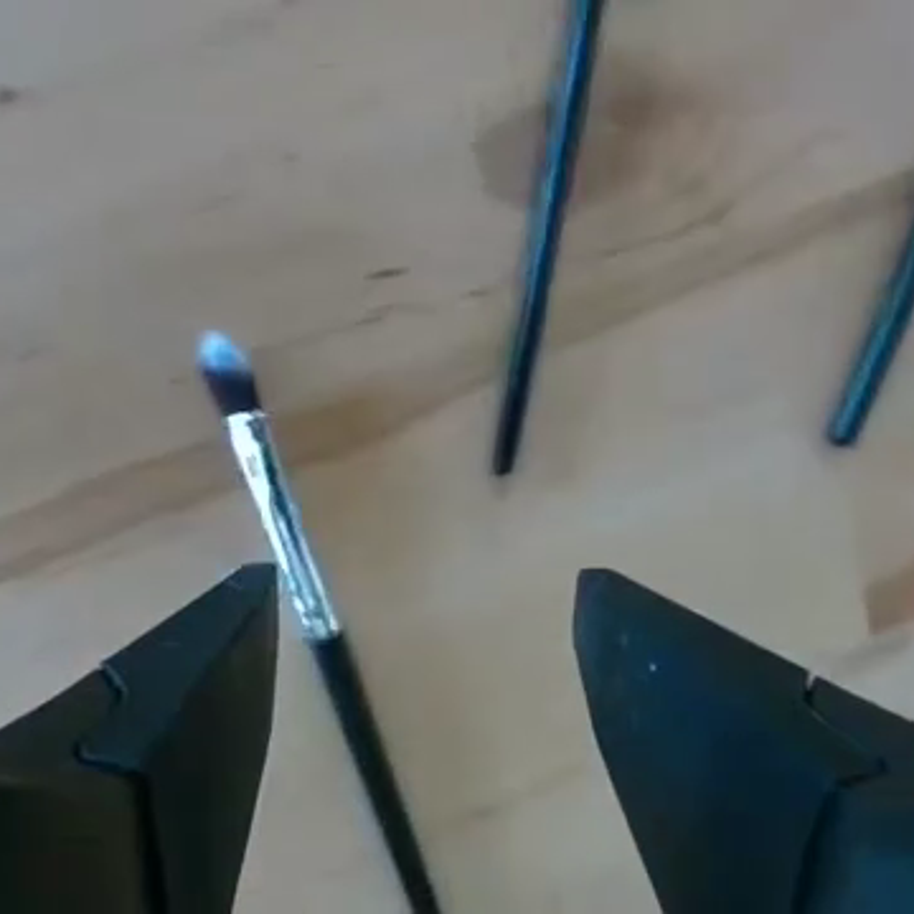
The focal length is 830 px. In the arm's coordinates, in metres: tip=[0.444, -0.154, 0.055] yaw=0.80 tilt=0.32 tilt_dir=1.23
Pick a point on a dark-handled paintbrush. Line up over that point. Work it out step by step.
Dark-handled paintbrush: at (270, 509)
Where the gripper would land: (349, 532)
Offset right in the picture ≈ -0.013 m
Offset up in the picture ≈ 0.005 m
Picture right, in the arm's axes = (cos(yaw), sin(yaw)) = (cos(0.80), sin(0.80)) = (0.697, 0.717)
Picture up, in the arm's axes = (-sin(yaw), cos(yaw)) = (-0.717, 0.697)
Move = offset right × picture right + offset up × picture up = -0.013 × (0.697, 0.717) + 0.005 × (-0.717, 0.697) = (-0.013, -0.006) m
Target = tip + move = (0.444, -0.154) + (-0.013, -0.006) = (0.431, -0.160) m
Distance to move = √((-0.013)² + (-0.006)²) = 0.014 m
Already lined up (within 0.02 m)? 0.014 < 0.02, so yes
